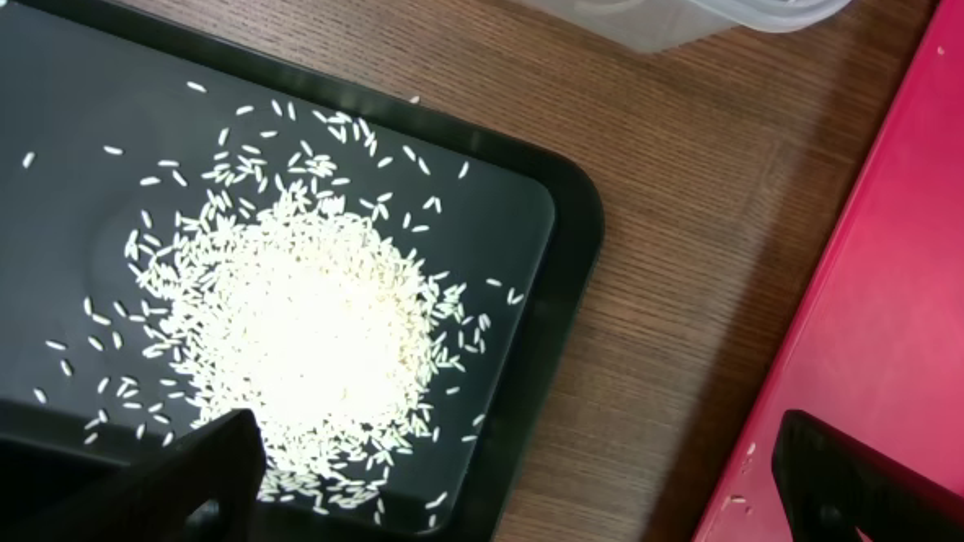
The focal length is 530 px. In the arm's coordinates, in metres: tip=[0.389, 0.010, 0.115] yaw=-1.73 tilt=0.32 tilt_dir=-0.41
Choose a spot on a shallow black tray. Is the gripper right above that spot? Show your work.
Shallow black tray: pixel (571, 217)
Spot straight below the gripper: (495, 287)
Error right in the image ≈ 0.030 m
Error up in the image ≈ 0.028 m
Image right, in the arm's axes = (cos(yaw), sin(yaw)) = (cos(-1.73), sin(-1.73)) = (-0.159, -0.987)
Image up, in the arm's axes = (-sin(yaw), cos(yaw)) = (0.987, -0.159)
Move = error right * image right + error up * image up = 0.030 * (-0.159, -0.987) + 0.028 * (0.987, -0.159) = (0.023, -0.034) m
Goal = tip + move = (0.389, 0.010) + (0.023, -0.034) = (0.412, -0.024) m
Distance to move = sqrt(0.023^2 + (-0.034)^2) = 0.041 m
Lined up (within 0.02 m)? 0.041 >= 0.02, so no
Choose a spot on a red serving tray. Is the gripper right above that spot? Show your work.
Red serving tray: pixel (910, 356)
Spot straight below the gripper: (495, 287)
Error right in the image ≈ 0.191 m
Error up in the image ≈ -0.036 m
Image right, in the arm's axes = (cos(yaw), sin(yaw)) = (cos(-1.73), sin(-1.73)) = (-0.159, -0.987)
Image up, in the arm's axes = (-sin(yaw), cos(yaw)) = (0.987, -0.159)
Move = error right * image right + error up * image up = 0.191 * (-0.159, -0.987) + (-0.036) * (0.987, -0.159) = (-0.066, -0.183) m
Goal = tip + move = (0.389, 0.010) + (-0.066, -0.183) = (0.323, -0.173) m
Distance to move = sqrt((-0.066)^2 + (-0.183)^2) = 0.195 m
Lined up (within 0.02 m)? 0.195 >= 0.02, so no
